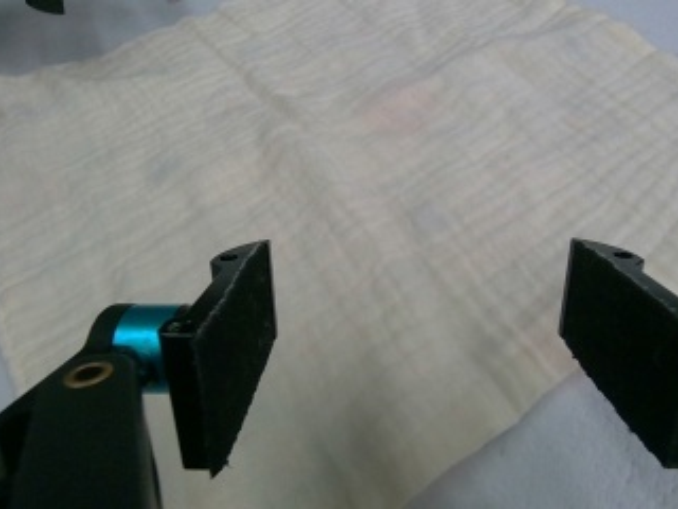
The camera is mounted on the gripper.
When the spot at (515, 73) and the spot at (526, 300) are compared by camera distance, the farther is the spot at (515, 73).
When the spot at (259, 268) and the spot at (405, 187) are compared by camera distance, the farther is the spot at (405, 187).
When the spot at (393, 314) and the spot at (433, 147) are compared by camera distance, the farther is the spot at (433, 147).
